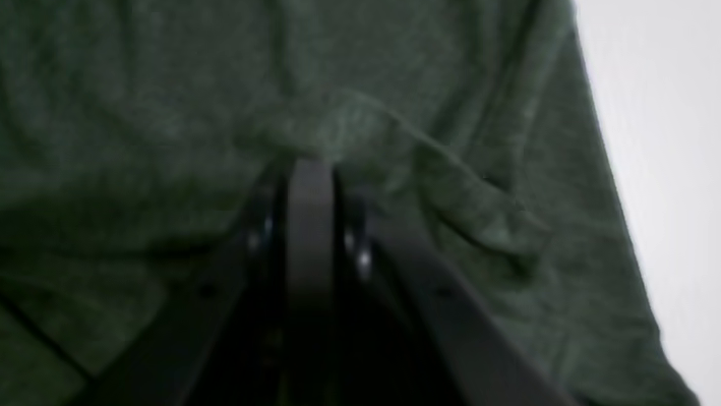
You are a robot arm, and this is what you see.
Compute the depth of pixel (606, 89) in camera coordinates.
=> about 19.4 cm
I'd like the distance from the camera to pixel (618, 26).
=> about 19.6 cm
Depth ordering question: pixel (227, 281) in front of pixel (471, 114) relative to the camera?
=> yes
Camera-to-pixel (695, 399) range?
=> about 18.0 cm
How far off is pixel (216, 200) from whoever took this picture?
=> about 18.0 cm
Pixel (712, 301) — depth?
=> about 18.5 cm
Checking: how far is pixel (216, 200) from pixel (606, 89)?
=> about 13.4 cm
